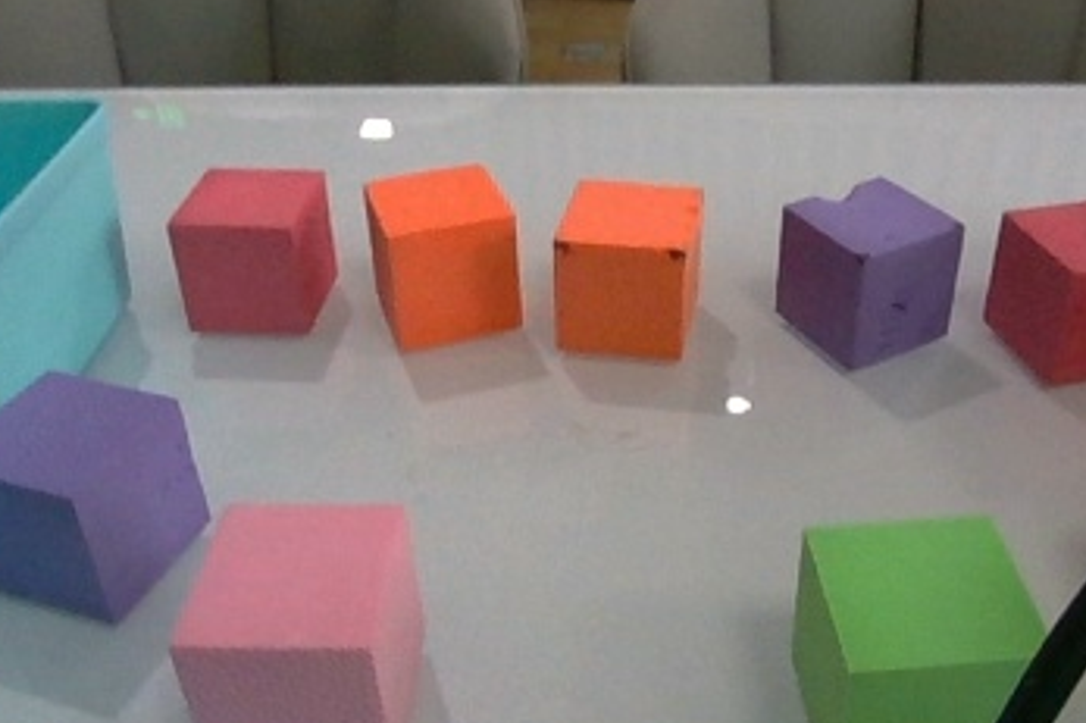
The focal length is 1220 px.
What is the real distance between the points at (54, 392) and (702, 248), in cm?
29.8
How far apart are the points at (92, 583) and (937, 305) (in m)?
0.380
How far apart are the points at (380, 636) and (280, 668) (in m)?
0.029
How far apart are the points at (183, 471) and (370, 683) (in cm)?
14.4
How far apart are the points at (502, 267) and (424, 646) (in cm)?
20.7
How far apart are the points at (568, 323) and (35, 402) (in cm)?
22.5
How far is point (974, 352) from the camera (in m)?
0.585
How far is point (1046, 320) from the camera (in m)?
0.543
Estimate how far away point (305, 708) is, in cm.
36.4
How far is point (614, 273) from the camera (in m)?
0.546
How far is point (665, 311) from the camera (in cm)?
55.8
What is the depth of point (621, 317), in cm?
55.9
